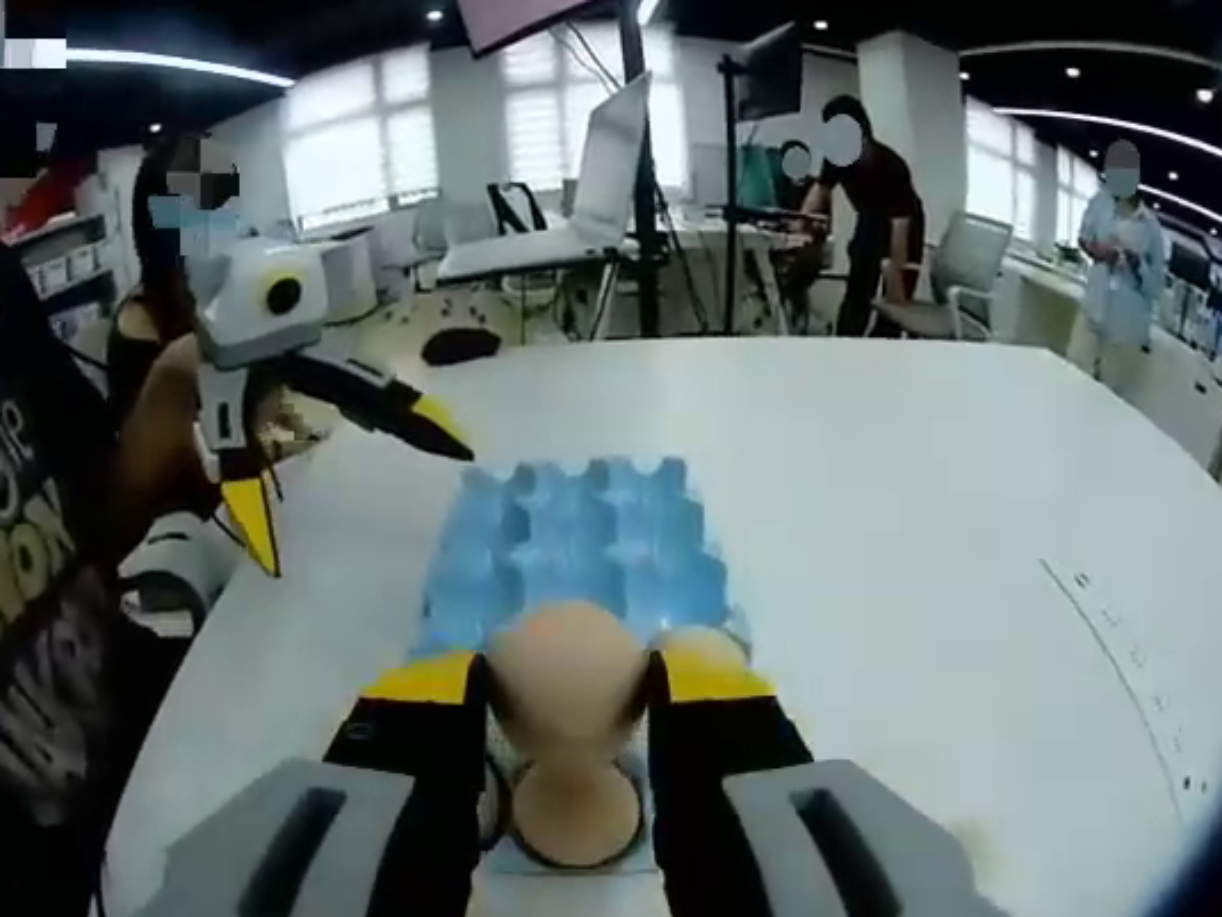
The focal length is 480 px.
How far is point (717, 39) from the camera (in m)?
3.013
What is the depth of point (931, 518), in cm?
26.6
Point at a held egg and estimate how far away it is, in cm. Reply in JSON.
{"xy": [566, 699], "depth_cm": 8.9}
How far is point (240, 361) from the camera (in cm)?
22.2
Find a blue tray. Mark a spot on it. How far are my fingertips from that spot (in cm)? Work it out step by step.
Where the fingertips would meet: pixel (606, 625), depth ≈ 12.8 cm
Blue tray: pixel (571, 528), depth ≈ 25.9 cm
Forward = object depth - fingertip depth = 25.9 - 12.8 = 13.1 cm
Right of the fingertips ≈ -0.8 cm
Down from the fingertips ≈ -0.1 cm
Distance = √(forward² + right² + down²) = √(13.1² + (-0.8)² + (-0.1)²) = 13.1 cm
